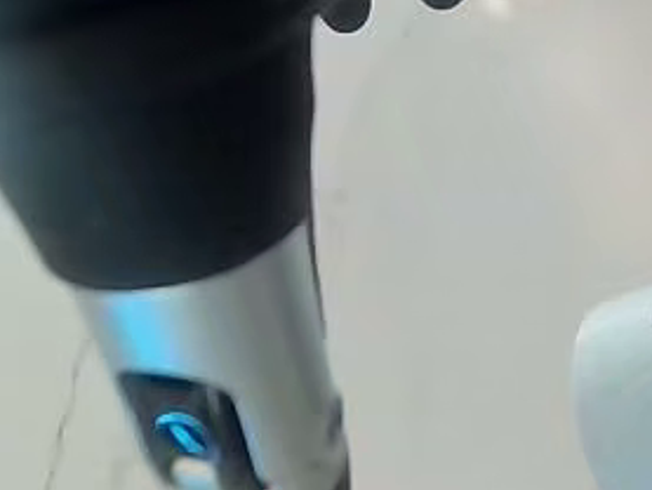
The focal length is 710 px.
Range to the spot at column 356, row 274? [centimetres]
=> About 78.0 centimetres from the camera.
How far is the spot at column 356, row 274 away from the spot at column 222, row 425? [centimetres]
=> Close to 71.8 centimetres.
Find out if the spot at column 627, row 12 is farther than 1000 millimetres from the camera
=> Nope.
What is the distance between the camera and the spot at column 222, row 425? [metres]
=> About 0.063 metres.
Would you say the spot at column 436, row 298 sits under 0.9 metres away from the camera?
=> Yep.
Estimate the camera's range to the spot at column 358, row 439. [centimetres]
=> 77.4 centimetres or so.
